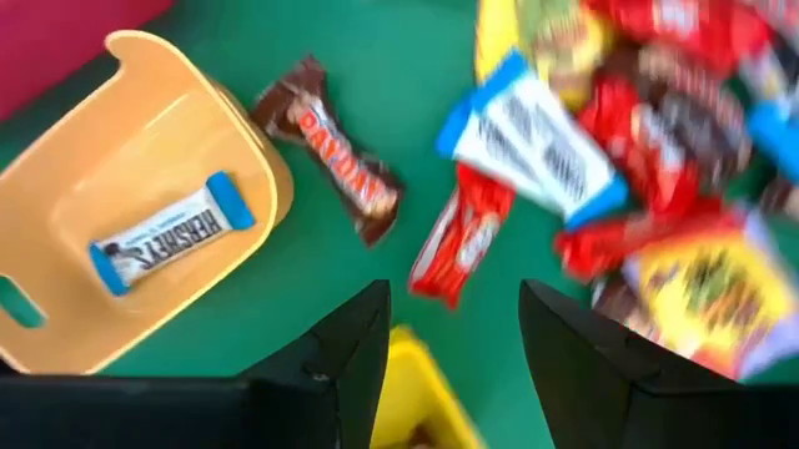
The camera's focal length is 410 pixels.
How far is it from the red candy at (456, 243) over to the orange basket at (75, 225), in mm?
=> 218 mm
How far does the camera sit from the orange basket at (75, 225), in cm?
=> 23.1 cm
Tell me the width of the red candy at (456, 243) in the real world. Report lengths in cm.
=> 3.1 cm
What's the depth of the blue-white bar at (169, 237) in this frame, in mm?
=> 222 mm
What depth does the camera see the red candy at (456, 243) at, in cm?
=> 21.7 cm
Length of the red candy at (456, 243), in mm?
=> 70 mm
